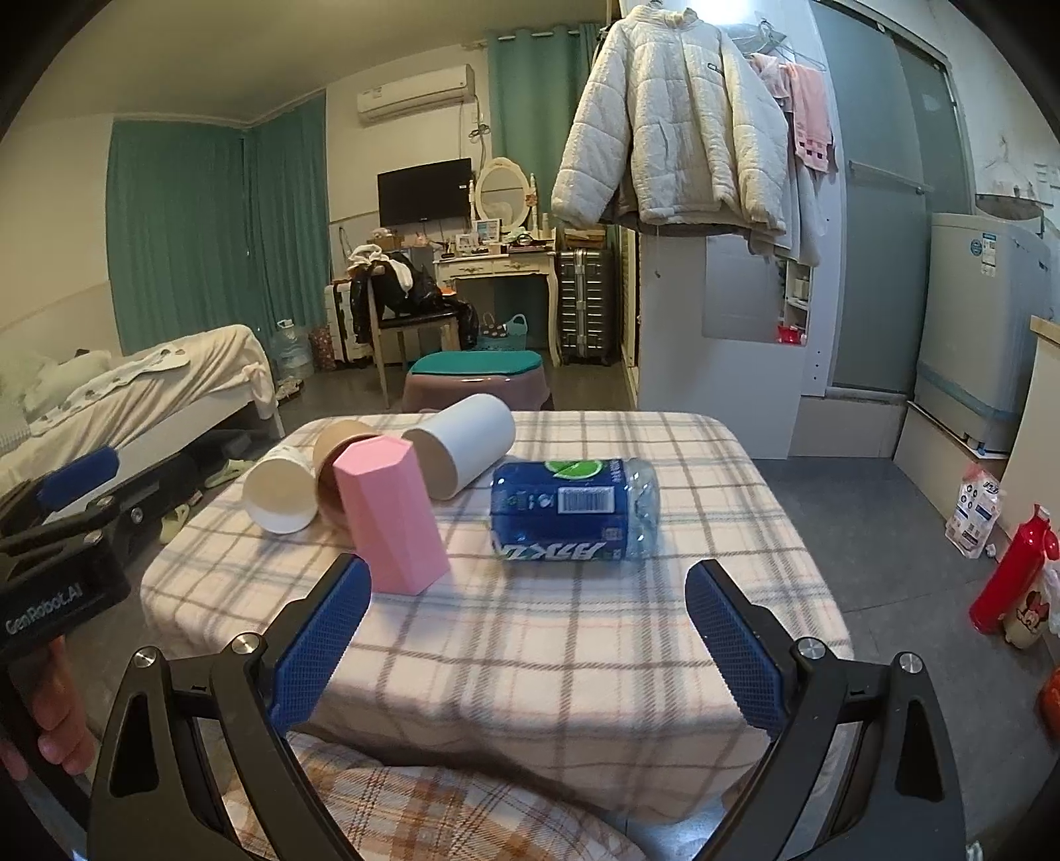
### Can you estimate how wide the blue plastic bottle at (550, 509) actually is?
about 2.7 inches

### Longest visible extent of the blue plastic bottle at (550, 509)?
about 4.2 inches

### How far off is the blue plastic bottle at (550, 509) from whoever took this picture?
about 10.1 inches

